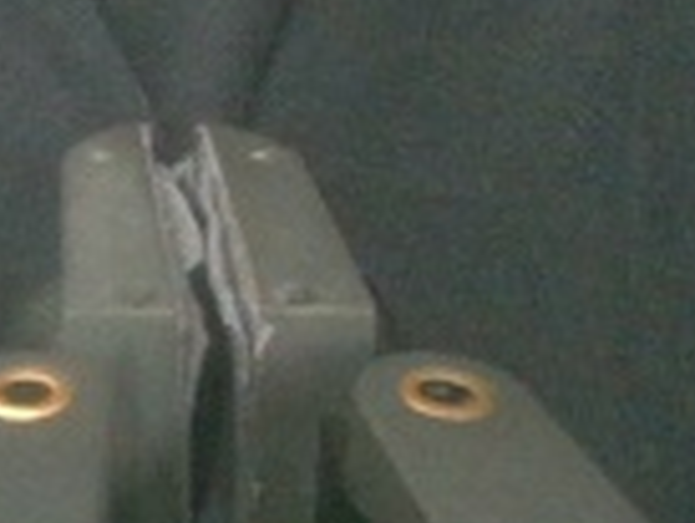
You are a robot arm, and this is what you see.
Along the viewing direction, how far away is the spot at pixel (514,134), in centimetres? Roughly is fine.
18 centimetres
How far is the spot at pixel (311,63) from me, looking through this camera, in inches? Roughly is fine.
6 inches
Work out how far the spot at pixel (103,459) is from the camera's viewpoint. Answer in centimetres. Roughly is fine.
7 centimetres
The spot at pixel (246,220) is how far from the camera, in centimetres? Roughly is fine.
9 centimetres
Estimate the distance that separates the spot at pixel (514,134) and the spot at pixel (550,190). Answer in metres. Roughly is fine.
0.01 metres
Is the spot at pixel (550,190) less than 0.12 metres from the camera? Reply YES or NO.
NO
